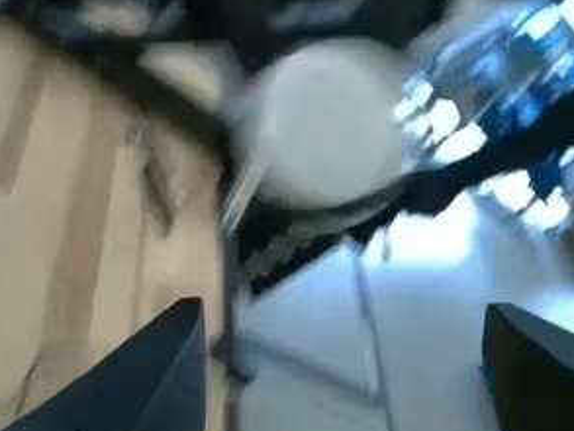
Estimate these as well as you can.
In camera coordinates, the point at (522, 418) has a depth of 88 mm.
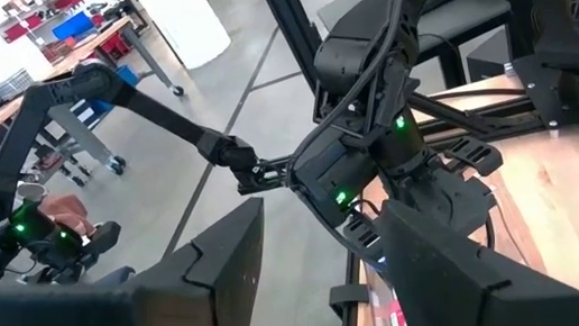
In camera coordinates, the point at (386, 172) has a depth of 355 mm.
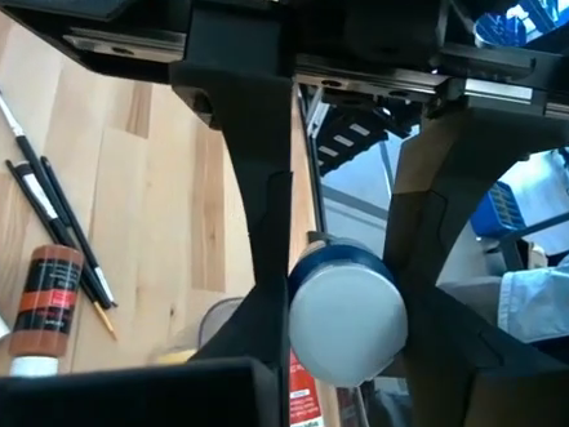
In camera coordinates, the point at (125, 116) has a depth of 437 mm.
